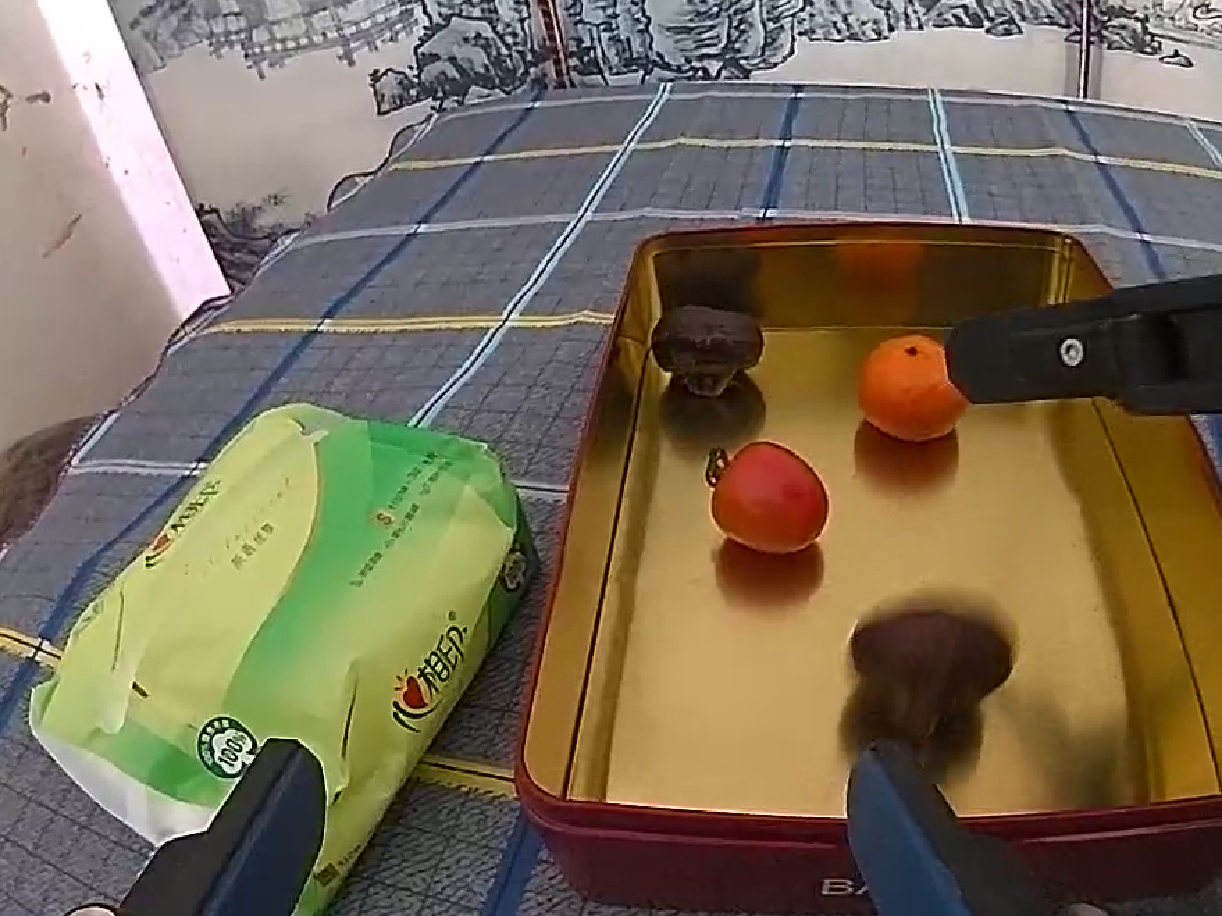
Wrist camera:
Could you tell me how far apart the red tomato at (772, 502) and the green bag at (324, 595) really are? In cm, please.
12.5 cm
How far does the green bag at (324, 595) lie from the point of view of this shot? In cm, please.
20.3 cm
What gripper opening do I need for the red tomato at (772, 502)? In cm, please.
3.4 cm
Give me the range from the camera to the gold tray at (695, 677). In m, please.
0.234 m
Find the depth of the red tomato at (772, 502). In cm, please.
24.0 cm
